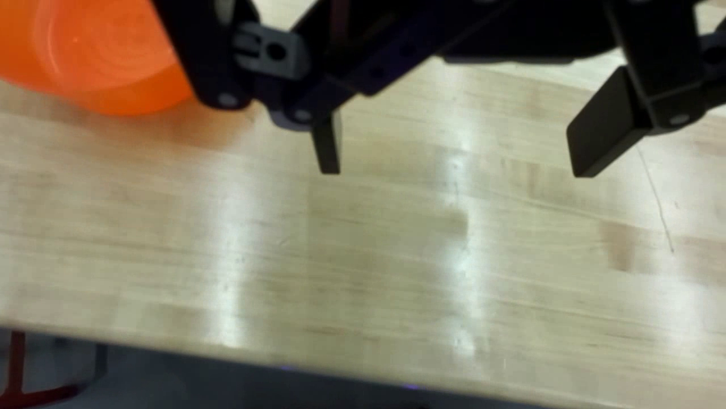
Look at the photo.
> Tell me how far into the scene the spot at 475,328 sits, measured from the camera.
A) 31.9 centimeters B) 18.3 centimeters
B
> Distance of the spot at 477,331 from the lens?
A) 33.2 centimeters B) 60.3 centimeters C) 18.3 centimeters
C
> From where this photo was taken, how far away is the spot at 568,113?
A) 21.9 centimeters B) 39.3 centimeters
A
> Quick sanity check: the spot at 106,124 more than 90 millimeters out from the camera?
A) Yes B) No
A
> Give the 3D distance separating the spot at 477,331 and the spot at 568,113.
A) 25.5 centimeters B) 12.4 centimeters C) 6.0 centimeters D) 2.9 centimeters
B
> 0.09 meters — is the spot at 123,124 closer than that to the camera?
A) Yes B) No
B
